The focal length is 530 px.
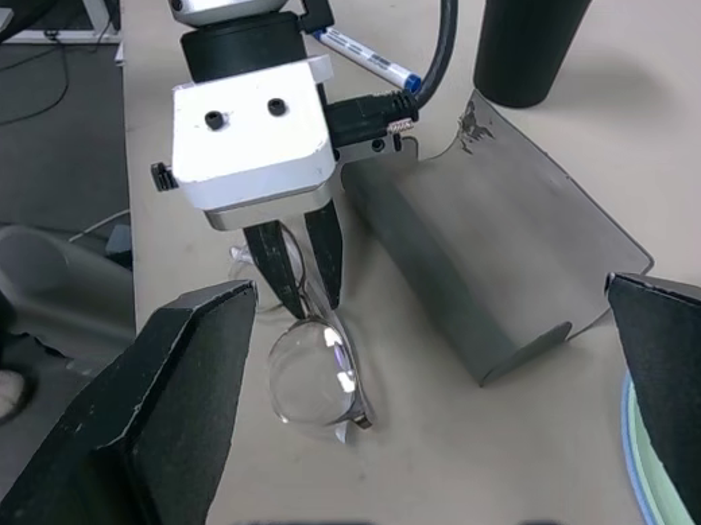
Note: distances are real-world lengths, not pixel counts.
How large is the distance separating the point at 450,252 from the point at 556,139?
13.4 cm

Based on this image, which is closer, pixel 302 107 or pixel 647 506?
pixel 302 107

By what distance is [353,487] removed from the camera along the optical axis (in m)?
0.235

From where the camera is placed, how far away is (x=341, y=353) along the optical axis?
27.0cm

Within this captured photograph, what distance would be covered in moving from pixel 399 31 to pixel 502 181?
0.578ft

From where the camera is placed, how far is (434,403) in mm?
255

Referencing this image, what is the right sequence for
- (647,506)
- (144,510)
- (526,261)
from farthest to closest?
(526,261) → (647,506) → (144,510)

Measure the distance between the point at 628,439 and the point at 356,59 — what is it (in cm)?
31.0

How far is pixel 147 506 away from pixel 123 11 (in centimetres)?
48.9

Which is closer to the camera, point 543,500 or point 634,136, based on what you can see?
point 543,500

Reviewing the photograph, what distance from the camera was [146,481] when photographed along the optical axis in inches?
2.47

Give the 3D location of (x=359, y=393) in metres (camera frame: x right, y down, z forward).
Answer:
(0.004, 0.063, 0.259)

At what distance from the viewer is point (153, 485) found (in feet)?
0.210

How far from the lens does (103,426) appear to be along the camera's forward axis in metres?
0.061

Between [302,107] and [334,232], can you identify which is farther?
[334,232]

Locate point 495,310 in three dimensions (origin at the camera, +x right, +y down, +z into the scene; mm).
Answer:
(77, 25, 279)

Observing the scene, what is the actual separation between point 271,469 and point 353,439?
0.039m

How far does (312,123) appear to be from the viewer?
0.556 feet

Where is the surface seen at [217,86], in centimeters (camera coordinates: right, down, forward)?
(-4.5, -6.0, 18.0)

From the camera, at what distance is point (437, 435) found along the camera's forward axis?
0.809ft

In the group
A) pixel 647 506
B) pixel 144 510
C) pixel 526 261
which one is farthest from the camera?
pixel 526 261

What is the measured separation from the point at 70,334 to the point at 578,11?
457mm

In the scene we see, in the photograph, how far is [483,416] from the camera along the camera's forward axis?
9.92 inches
